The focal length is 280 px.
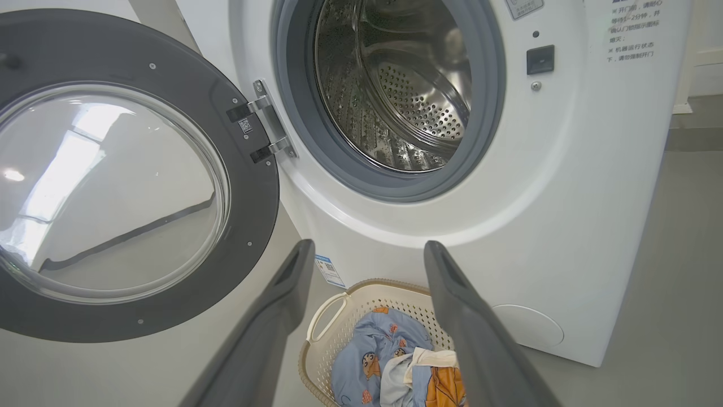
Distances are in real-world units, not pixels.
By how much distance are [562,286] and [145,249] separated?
604 mm

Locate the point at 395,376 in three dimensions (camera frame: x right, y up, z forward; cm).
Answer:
(5.7, -23.8, 43.9)

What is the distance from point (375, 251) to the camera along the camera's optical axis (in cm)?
54.6

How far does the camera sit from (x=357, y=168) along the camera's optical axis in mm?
508

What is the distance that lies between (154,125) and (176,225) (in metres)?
0.152

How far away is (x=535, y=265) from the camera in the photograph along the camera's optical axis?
1.196 feet

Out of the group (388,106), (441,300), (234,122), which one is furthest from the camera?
(388,106)

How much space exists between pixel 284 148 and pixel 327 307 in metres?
0.312

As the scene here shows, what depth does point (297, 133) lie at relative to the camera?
491 millimetres

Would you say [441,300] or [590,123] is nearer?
[441,300]

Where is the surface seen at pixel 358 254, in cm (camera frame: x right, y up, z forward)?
(-0.4, -6.1, 59.0)

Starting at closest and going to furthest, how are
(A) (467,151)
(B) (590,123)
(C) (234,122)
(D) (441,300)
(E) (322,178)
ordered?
(D) (441,300) → (B) (590,123) → (A) (467,151) → (C) (234,122) → (E) (322,178)

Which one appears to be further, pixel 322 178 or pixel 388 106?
pixel 388 106

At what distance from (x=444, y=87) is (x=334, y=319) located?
572 millimetres

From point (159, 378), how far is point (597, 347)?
959mm

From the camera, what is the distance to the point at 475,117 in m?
0.308

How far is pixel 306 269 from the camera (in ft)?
0.314

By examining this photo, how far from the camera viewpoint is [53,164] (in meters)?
0.337

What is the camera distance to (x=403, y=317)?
554 millimetres

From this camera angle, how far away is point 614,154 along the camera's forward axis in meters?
0.244

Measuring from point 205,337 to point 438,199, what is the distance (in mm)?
769

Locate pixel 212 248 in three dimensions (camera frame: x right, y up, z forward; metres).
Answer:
(-0.251, -0.038, 0.472)
